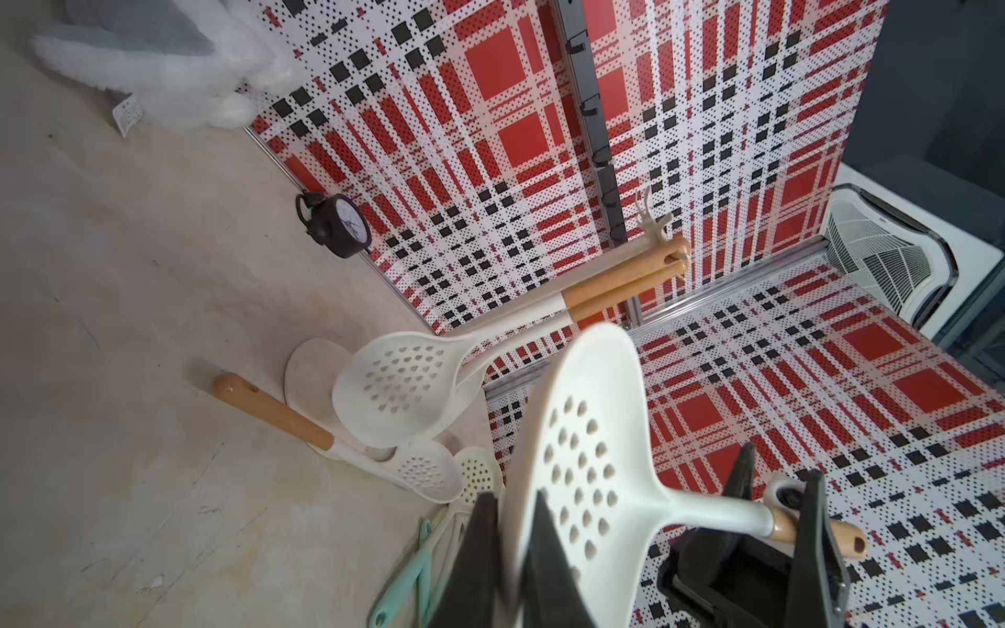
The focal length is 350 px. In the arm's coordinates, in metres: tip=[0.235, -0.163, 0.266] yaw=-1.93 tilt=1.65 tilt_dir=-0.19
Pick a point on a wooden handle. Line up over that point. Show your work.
Wooden handle: pixel (232, 389)
Spot straight below the gripper: below the picture
Gap right in the picture ≈ -0.042 m
Gap up in the picture ≈ 0.170 m
Picture right, in the arm's axes = (cos(yaw), sin(yaw)) = (cos(-1.93), sin(-1.93)) = (-0.352, -0.936)
Picture up, in the arm's axes = (-sin(yaw), cos(yaw)) = (0.936, -0.352)
Move = gap right * picture right + gap up * picture up = -0.042 * (-0.352, -0.936) + 0.170 * (0.936, -0.352) = (0.174, -0.021) m
Target = tip + move = (0.235, -0.163) + (0.174, -0.021) = (0.409, -0.184) m
Length of the move = sqrt(0.174^2 + (-0.021)^2) = 0.175 m
Already lined up (within 0.02 m)? 0.175 >= 0.02, so no
